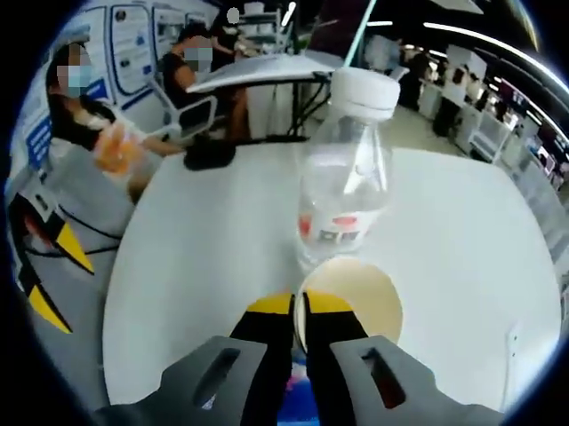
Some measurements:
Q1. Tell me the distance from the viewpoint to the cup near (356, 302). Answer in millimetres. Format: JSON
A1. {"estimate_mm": 100}

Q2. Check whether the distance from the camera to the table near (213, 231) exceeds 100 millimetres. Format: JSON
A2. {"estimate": true}

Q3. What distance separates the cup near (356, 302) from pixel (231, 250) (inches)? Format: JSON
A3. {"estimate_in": 5.7}

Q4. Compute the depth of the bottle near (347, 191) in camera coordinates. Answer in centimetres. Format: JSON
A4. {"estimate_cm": 8.8}

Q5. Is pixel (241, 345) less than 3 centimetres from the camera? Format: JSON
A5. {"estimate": false}

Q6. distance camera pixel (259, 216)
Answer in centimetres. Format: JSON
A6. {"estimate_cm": 23.0}

